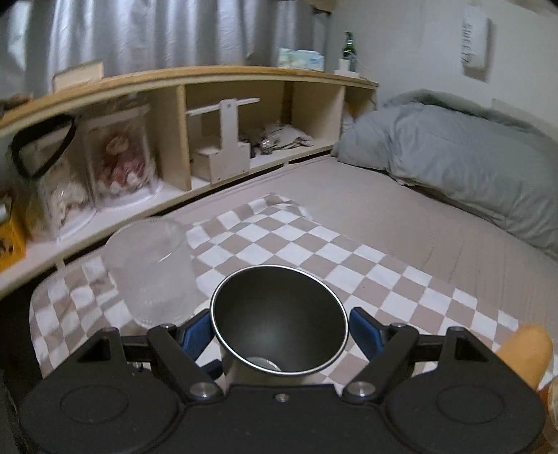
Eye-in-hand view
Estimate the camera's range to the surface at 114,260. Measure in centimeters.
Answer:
Roughly 18.4 centimeters.
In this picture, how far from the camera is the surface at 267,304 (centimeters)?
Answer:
Roughly 15.0 centimeters.
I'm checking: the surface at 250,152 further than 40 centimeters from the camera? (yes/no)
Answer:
Yes.
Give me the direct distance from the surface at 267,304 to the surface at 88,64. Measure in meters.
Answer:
Roughly 0.529 meters.
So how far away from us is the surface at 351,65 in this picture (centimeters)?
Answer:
Roughly 108.5 centimeters.
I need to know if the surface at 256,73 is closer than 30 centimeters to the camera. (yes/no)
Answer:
No.
